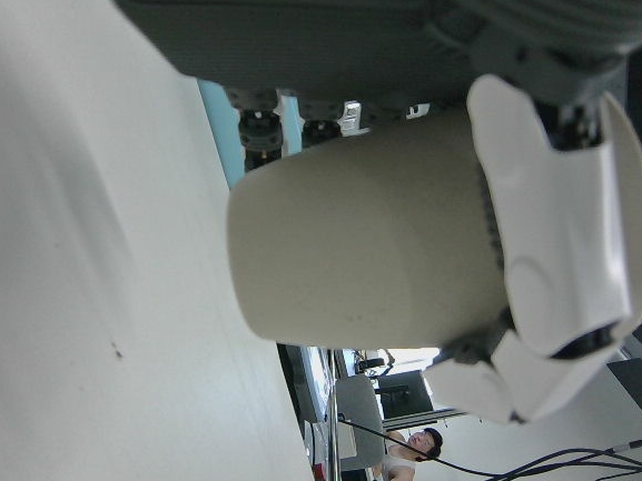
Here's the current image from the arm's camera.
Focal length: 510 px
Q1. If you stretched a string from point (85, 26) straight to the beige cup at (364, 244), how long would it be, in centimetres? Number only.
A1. 25.5

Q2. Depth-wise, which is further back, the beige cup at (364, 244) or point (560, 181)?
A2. beige cup at (364, 244)

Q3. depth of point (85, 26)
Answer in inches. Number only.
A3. 11.2

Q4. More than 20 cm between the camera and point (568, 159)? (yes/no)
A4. no

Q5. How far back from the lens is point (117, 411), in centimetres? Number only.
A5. 24.4

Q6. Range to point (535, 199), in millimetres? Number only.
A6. 77

